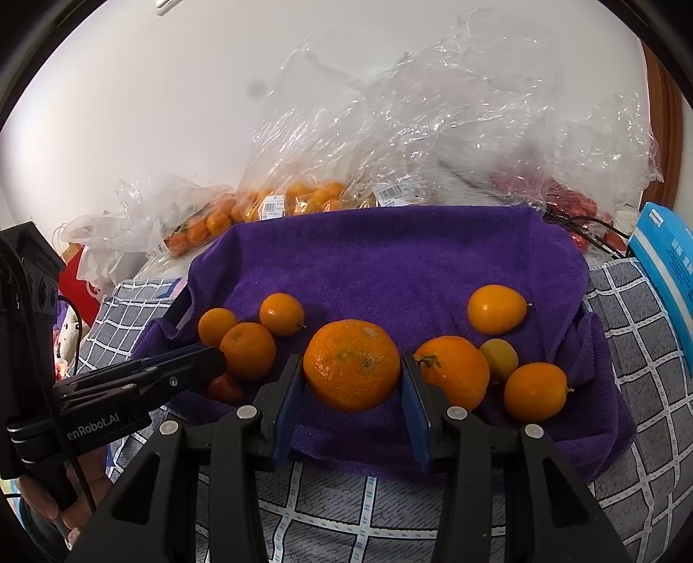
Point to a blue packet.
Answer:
[667, 269]

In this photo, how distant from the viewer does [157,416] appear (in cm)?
16.2

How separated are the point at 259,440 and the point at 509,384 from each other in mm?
117

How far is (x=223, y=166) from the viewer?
39.2 centimetres

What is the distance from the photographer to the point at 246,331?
167 mm

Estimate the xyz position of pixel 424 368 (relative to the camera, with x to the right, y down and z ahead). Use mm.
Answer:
(33, 34, 118)

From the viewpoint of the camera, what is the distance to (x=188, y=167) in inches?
15.87

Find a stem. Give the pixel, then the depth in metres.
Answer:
(429, 360), 0.118 metres

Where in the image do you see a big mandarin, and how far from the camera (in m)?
(351, 366), 0.100 m

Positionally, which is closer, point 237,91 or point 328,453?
point 328,453

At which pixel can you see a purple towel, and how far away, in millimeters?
(390, 260), 232 millimeters

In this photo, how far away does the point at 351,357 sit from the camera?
0.334 feet

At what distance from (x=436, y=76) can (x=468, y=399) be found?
0.815 ft

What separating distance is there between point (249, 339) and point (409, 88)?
263 mm

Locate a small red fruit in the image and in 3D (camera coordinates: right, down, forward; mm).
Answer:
(225, 388), at (-81, 60, 151)

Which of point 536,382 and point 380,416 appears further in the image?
point 380,416

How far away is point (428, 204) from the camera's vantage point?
24.7cm

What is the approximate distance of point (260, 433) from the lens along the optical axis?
0.07m

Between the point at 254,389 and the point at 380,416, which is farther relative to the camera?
the point at 254,389

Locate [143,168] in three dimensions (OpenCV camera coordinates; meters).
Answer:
(-0.466, -0.282, 0.408)

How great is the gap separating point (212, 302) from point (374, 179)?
207mm

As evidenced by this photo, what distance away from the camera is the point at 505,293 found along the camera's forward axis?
0.477ft
